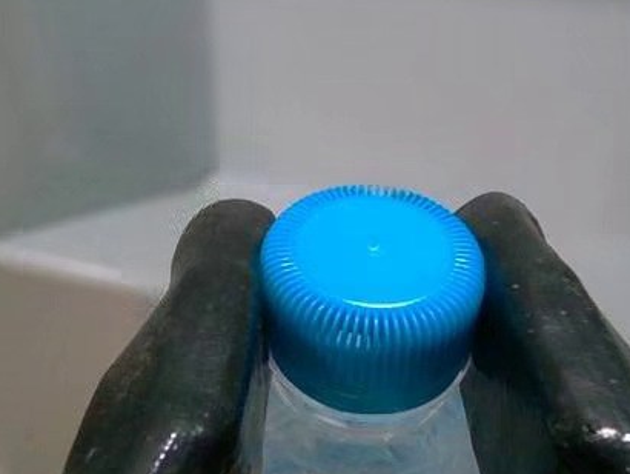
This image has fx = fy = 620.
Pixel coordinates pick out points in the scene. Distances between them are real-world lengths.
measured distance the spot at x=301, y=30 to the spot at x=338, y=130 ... 4.1 cm
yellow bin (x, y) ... no yellow bin in this image
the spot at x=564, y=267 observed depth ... 7.6 cm
